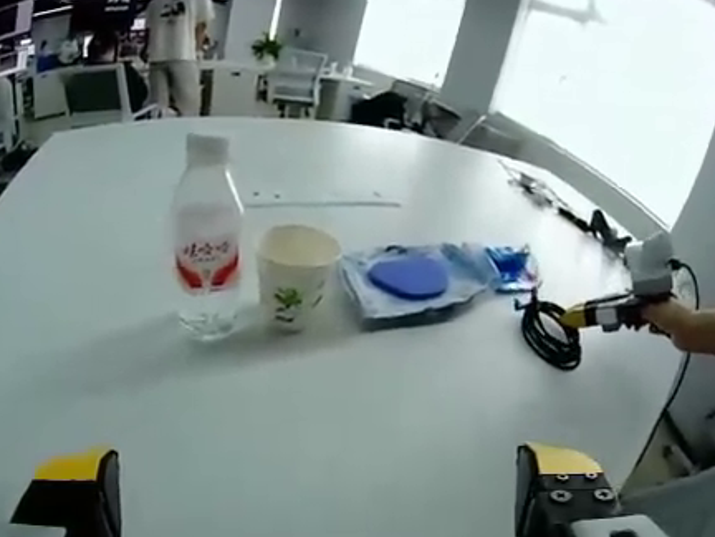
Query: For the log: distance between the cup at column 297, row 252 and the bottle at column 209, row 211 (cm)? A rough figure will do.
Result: 11
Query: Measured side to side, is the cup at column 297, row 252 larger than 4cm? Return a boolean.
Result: true
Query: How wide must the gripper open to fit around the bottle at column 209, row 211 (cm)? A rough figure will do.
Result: 5
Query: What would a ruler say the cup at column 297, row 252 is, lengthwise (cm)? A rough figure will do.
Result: 10
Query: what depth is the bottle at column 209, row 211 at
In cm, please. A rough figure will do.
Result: 22
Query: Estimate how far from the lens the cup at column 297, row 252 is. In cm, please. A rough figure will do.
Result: 31
